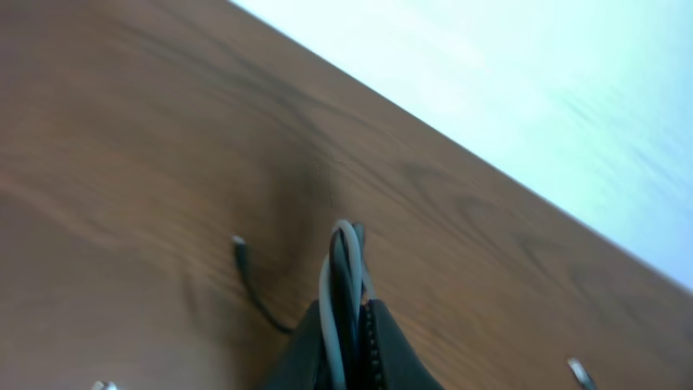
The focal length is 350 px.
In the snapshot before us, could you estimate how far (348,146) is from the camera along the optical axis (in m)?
0.45

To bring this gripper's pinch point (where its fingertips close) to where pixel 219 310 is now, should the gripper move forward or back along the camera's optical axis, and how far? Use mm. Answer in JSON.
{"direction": "forward", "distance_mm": 221}

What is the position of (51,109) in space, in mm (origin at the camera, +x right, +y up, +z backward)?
(-286, 82, -334)

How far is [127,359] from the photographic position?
0.904 feet

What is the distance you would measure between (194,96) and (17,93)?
0.15 metres

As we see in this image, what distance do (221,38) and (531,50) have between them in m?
0.38

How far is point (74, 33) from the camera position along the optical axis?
0.38 m

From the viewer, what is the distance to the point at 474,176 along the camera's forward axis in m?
0.52

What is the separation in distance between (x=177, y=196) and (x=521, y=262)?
440 mm

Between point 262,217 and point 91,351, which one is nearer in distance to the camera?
point 91,351

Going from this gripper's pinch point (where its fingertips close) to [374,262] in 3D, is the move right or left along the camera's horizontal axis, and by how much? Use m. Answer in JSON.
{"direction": "right", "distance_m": 0.029}

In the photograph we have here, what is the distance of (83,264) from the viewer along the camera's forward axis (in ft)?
0.95

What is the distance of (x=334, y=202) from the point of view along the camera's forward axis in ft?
1.35

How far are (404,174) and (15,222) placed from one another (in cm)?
39.6

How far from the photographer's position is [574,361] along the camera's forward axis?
445 millimetres

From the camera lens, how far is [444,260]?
0.43m

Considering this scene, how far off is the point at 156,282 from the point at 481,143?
0.45 metres

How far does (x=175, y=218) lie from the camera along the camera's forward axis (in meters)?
0.34

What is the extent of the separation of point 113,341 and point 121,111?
225 millimetres

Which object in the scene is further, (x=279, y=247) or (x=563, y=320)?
(x=563, y=320)

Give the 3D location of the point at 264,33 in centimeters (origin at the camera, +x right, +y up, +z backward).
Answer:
(-11.7, 22.5, -48.5)

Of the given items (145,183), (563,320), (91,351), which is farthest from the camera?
(563,320)

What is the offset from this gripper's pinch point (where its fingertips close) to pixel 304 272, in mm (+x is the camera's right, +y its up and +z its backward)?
(-44, -45, -265)

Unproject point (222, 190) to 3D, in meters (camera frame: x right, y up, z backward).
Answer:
(-0.132, 0.006, -0.365)

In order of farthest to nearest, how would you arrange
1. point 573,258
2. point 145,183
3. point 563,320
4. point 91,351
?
point 573,258, point 563,320, point 145,183, point 91,351

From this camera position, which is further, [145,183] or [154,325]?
[145,183]

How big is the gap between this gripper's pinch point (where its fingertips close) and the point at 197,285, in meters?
0.27
